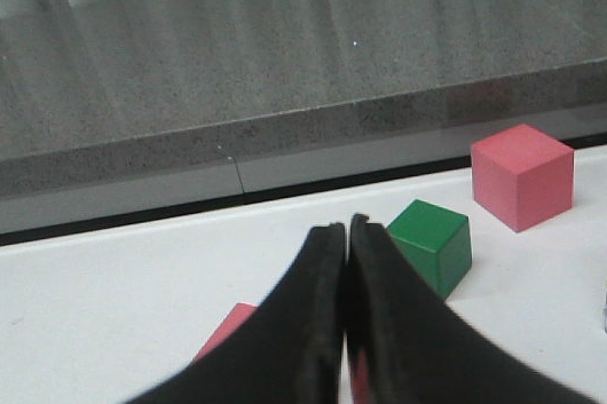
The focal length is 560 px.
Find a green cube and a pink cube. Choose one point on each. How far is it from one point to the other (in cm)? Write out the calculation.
Green cube: at (430, 234), depth ≈ 41.5 cm
Pink cube: at (521, 167), depth ≈ 45.6 cm
Gap across the image ≈ 9.3 cm
Depth gap = 45.6 - 41.5 = 4.1 cm
Total distance = sqrt(gap across the image^2 + depth gap^2) = sqrt(9.3^2 + 4.1^2) = 10.2 cm
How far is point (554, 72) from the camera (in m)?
0.524
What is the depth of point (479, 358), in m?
0.069
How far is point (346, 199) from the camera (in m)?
0.558
